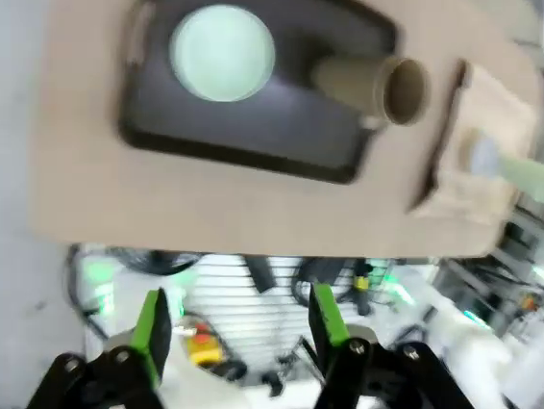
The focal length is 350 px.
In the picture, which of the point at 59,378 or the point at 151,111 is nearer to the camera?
the point at 59,378

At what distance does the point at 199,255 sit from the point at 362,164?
37.5 cm

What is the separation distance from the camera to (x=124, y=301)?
593 millimetres

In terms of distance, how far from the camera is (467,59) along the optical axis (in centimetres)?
61.9

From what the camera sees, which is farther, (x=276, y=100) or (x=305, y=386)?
(x=305, y=386)

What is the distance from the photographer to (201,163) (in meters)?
0.492

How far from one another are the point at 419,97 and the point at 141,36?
1.169 feet

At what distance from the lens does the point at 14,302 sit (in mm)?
1140

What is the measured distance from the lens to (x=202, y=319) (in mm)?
800

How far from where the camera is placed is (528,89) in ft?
2.486

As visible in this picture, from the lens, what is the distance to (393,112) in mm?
426

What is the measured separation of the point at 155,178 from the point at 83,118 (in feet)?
0.435

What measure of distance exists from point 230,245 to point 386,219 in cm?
33.5

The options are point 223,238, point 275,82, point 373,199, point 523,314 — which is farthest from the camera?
point 523,314

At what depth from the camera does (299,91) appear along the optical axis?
502 millimetres

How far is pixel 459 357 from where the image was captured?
2.523ft

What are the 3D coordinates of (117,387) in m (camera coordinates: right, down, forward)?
(-0.044, 0.053, 0.084)

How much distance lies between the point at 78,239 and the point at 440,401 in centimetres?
50.8

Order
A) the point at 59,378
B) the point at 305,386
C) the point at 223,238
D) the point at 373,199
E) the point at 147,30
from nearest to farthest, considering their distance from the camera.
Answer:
the point at 59,378 < the point at 147,30 < the point at 223,238 < the point at 373,199 < the point at 305,386

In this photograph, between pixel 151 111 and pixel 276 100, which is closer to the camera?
pixel 151 111

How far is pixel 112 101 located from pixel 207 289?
494 millimetres

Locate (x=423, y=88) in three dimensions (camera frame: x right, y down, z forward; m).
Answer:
(0.190, -0.145, 0.393)

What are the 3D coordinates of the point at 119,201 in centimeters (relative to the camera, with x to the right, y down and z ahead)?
(-21.7, -0.4, 46.6)
